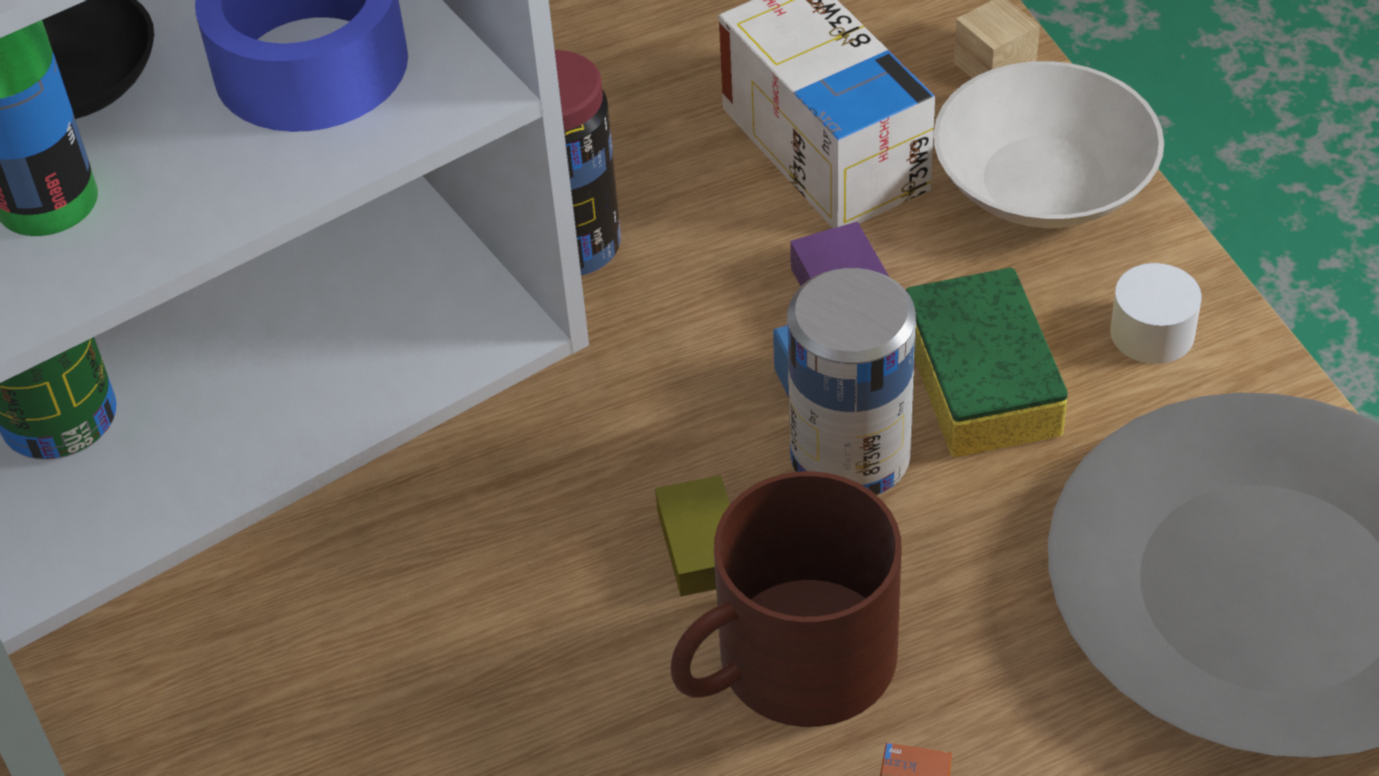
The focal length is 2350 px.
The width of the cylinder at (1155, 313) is 5cm.
